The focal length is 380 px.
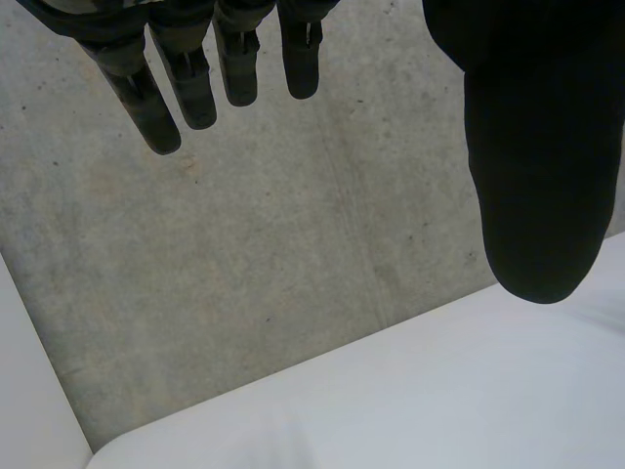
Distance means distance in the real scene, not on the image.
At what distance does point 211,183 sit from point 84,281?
267mm

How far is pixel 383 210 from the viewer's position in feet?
2.38

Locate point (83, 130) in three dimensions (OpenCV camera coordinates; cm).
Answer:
(-37.1, -17.3, 61.3)

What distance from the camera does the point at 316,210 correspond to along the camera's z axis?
0.70 metres

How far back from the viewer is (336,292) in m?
0.72

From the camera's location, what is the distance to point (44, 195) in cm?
61.2

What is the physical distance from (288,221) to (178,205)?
0.19 m

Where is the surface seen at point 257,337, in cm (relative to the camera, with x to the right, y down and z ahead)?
(-10.3, 18.3, 70.3)

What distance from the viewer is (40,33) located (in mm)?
587

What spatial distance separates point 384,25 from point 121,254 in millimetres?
614

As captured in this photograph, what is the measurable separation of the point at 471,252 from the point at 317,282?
1.053 ft

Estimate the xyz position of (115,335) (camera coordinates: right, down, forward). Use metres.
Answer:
(-0.339, 0.168, 0.653)

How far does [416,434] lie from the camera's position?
1.630 ft

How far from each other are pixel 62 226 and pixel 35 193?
6.3cm

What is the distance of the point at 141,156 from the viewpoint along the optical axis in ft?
2.08

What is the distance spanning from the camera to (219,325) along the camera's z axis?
0.69m

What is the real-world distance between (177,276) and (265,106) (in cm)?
33.1

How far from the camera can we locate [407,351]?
0.66 metres
